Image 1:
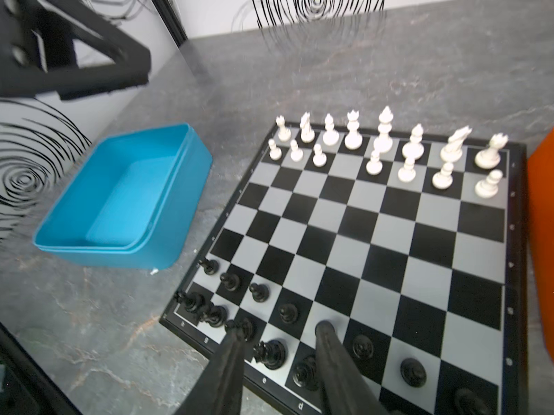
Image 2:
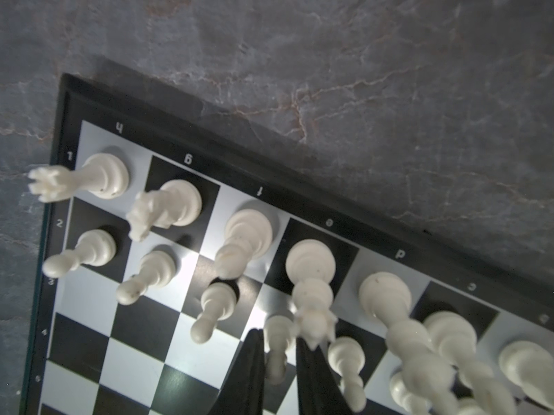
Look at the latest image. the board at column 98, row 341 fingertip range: 100 millimetres
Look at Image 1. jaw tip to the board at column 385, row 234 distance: 159 millimetres
